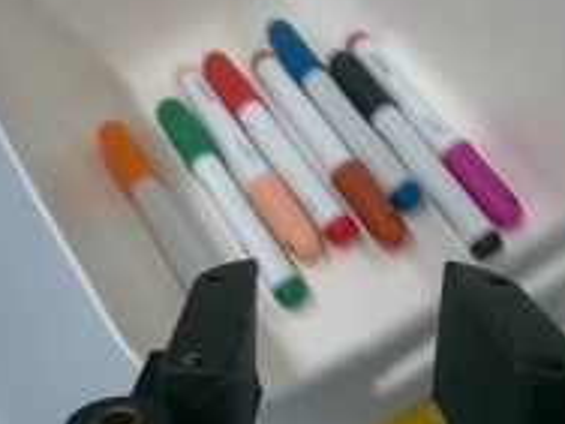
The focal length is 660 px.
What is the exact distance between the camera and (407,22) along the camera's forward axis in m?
0.34

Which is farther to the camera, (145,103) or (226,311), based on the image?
(145,103)

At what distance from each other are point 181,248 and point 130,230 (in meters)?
0.02

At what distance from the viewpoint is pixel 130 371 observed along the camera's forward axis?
11.69 inches

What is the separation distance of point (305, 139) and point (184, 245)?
7.9 centimetres

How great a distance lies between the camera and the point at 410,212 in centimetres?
30.2

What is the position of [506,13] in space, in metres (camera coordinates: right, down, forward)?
(0.088, -0.078, 0.263)

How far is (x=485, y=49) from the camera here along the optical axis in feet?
0.95

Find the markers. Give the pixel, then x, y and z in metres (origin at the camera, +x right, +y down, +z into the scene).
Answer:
(311,157), at (0.014, -0.026, 0.323)

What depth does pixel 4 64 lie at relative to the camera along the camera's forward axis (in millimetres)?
256

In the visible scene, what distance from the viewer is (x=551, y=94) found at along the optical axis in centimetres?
26.1

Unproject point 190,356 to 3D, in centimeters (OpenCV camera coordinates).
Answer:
(-1.1, 1.7, 7.7)

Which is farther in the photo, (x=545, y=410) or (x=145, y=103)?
(x=145, y=103)

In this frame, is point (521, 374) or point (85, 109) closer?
point (521, 374)

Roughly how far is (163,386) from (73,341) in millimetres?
254

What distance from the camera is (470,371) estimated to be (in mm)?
88

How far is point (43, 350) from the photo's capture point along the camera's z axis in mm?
308

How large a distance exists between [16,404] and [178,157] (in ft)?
0.47
